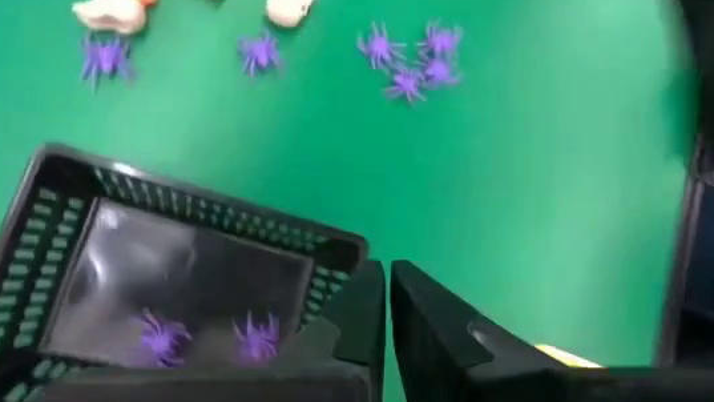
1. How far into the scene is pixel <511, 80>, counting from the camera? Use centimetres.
32.2
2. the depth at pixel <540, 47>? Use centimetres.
33.5
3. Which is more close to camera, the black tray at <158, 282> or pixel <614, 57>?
black tray at <158, 282>
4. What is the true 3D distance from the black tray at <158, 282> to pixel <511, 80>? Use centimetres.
27.5
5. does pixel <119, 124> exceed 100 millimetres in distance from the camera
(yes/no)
Yes.
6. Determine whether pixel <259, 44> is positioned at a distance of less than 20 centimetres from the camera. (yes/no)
No.
